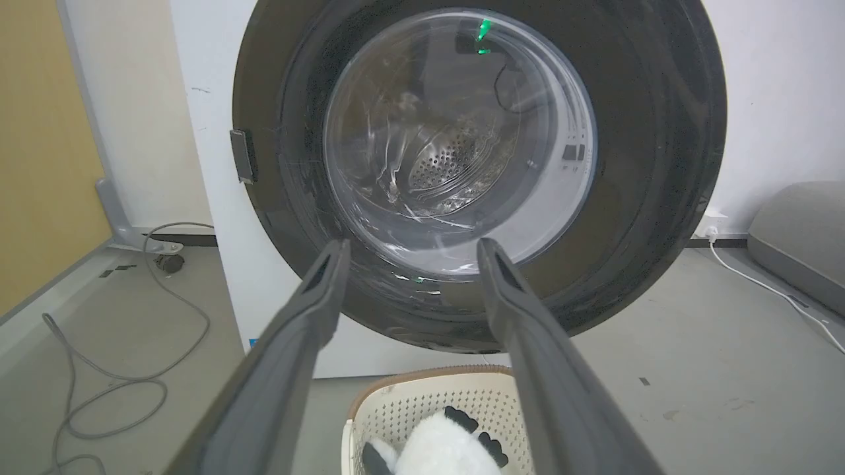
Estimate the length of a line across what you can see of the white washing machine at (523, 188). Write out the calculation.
Actual span ≈ 56.3 cm
Edges: (206, 188), (712, 188)
Span in the image = 712 − 206 = 506 px
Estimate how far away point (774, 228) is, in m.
1.120
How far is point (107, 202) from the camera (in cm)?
87.5
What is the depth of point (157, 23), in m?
0.754
